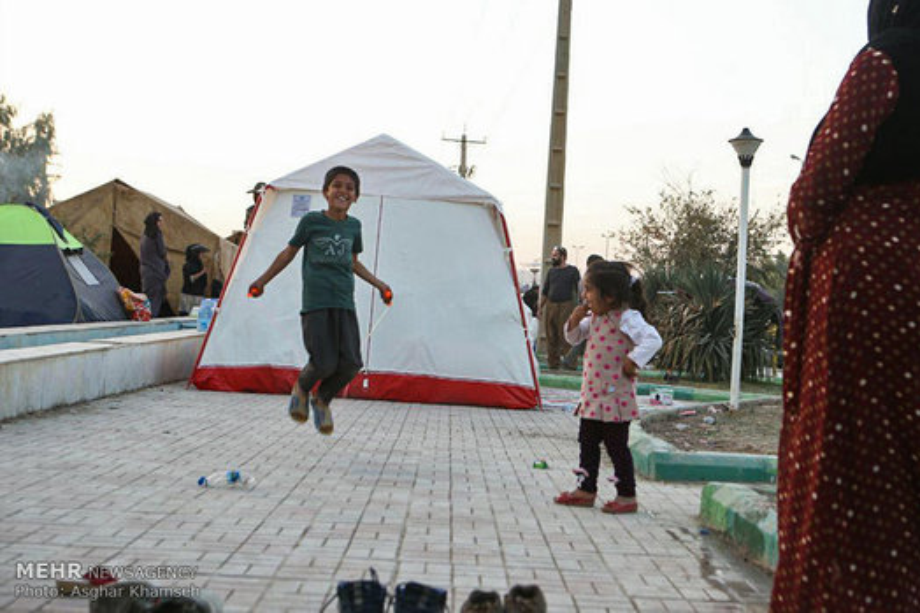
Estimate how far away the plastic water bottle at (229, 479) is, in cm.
537.9
